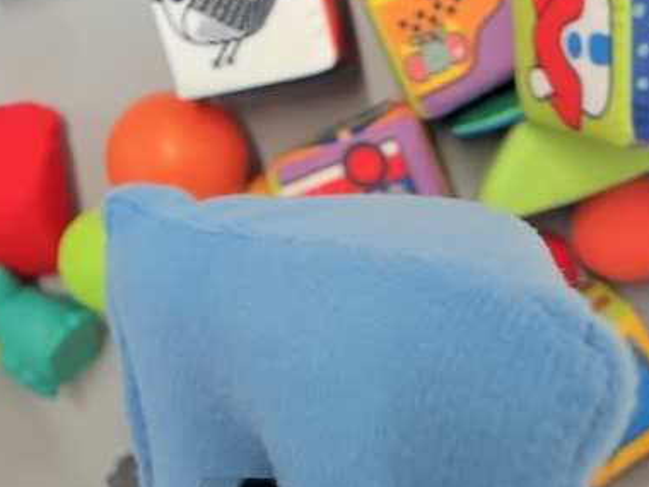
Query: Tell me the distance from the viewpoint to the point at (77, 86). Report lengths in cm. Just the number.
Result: 50.4
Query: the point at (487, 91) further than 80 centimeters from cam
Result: no
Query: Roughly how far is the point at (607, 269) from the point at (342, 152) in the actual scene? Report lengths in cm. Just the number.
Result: 16.0
